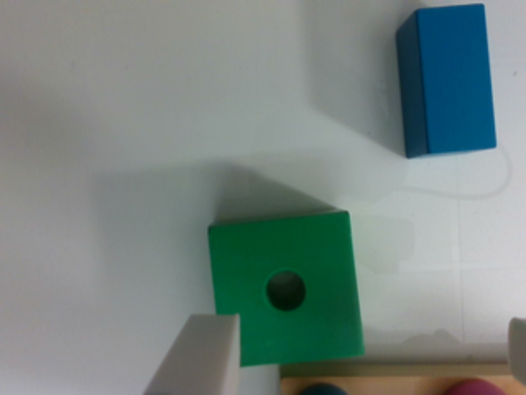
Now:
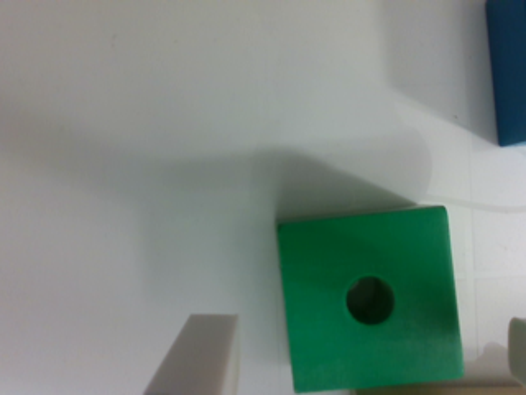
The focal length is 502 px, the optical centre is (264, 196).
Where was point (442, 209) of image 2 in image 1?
[346, 214]
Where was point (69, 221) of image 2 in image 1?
[34, 222]
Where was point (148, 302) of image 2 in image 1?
[103, 292]
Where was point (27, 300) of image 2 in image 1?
out of view
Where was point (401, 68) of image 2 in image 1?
[323, 90]
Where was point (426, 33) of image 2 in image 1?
[344, 60]
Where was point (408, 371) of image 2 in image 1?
[317, 349]
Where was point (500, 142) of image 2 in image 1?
[407, 154]
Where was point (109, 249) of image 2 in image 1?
[68, 246]
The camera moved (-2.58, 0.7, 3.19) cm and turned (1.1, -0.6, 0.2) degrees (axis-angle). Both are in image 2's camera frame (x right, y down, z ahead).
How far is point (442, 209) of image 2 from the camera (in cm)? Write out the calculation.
In image 1: (346, 214)
Lens distortion: small
With the camera's turn undone = (346, 214) rotated by (-1.1, 0.6, -0.2) degrees = (352, 223)
Shift in x = 352 - 442 = -90 px
Pixels from centre = 352 - 264 = 88 px
Depth = (focal length * move right - pixels from centre * move ahead) / shift = (502 * (-2.58) - 88 * 3.19) / (-90) = (-1295.16 - 280.72) / (-90) = -1575.88 / (-90) = 17.5 cm
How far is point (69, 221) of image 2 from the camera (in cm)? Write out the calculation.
In image 1: (34, 222)
Lens distortion: small
With the camera's turn undone = (34, 222) rotated by (-1.1, 0.6, -0.2) degrees = (40, 232)
Shift in x = 40 - 69 = -29 px
Pixels from centre = 40 - 264 = -224 px
Depth = (focal length * move right - pixels from centre * move ahead) / shift = (502 * (-2.58) - (-224) * 3.19) / (-29) = (-1295.16 - (-714.56)) / (-29) = -580.6 / (-29) = 20.0 cm
